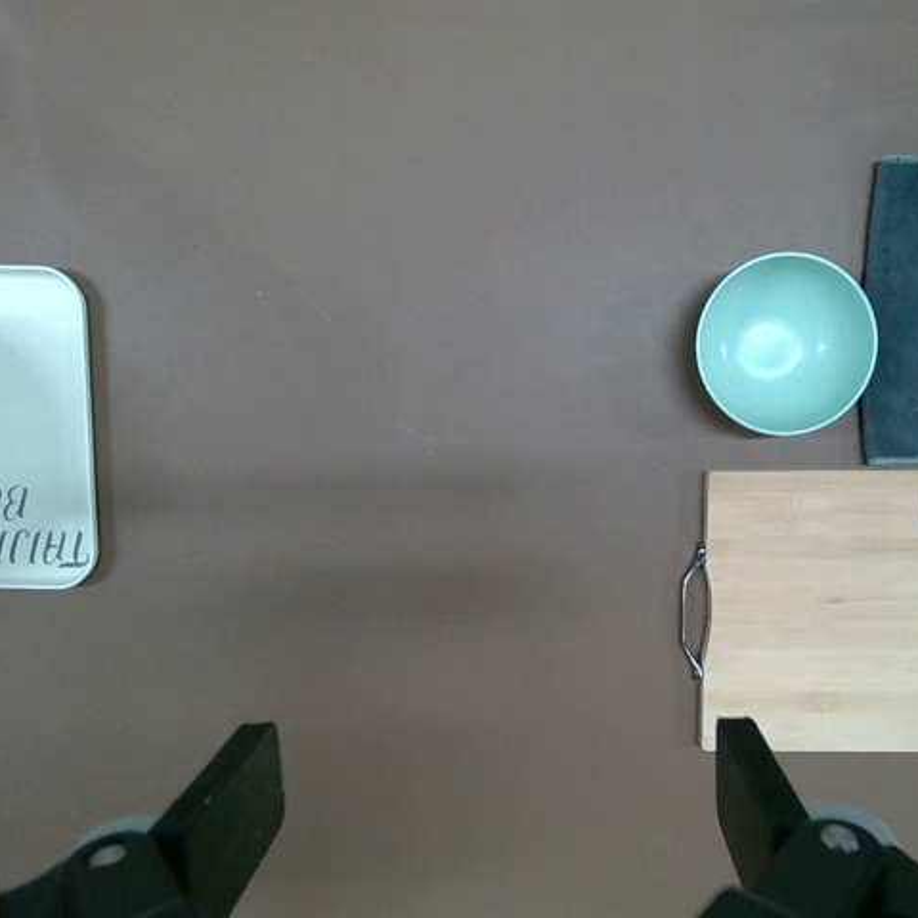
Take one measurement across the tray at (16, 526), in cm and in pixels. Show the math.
Actual size ≈ 26.6 cm
Edges: (15, 266), (15, 588)
Size in the image = 588 - 266 = 322 px
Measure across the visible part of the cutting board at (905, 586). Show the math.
Actual size ≈ 23.6 cm
Edges: (904, 751), (906, 470)
Size in the image = √((906 - 904)² + (751 - 470)²) = 281 px
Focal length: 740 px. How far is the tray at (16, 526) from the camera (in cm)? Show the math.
Distance = focal length · actual size / size in the image = 740 · 26.6 / 322 = 61.1 cm
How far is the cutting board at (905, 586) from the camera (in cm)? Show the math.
Distance = focal length · actual size / size in the image = 740 · 23.6 / 281 = 62.1 cm
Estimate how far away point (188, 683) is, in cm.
62.8
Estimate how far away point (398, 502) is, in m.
0.610
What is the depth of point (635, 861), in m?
0.636
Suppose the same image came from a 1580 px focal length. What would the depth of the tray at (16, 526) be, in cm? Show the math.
Distance = focal length · actual size / size in the image = 1580 · 26.6 / 322 = 130.5 cm
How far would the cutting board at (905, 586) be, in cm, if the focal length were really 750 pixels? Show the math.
Distance = focal length · actual size / size in the image = 750 · 23.6 / 281 = 63.0 cm
